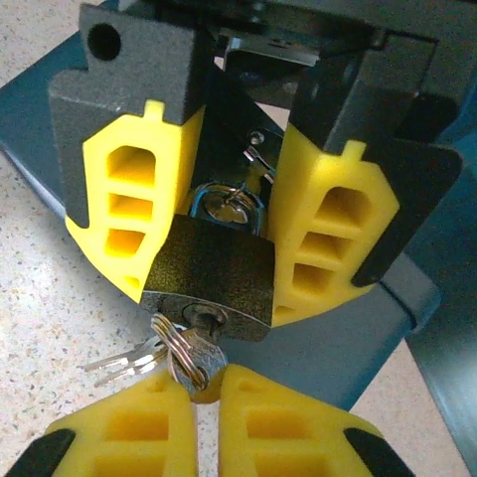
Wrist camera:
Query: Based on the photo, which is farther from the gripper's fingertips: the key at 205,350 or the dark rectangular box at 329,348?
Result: the dark rectangular box
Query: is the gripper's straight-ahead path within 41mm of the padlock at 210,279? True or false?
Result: true
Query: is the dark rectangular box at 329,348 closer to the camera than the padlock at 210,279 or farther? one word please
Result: farther
